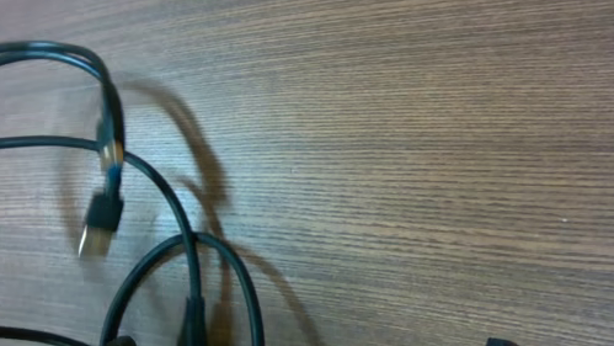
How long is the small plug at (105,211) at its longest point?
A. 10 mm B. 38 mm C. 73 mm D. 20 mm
B.
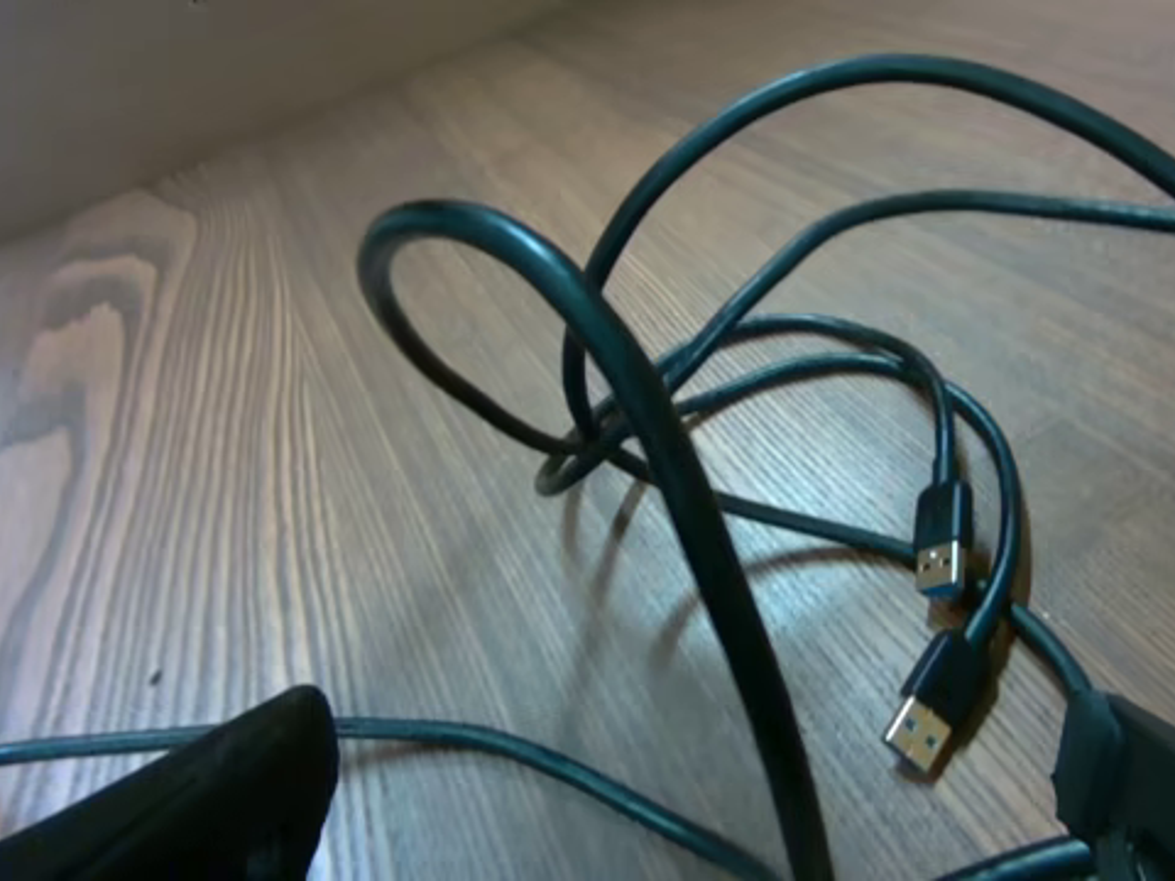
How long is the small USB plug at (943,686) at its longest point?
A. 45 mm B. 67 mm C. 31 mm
C.
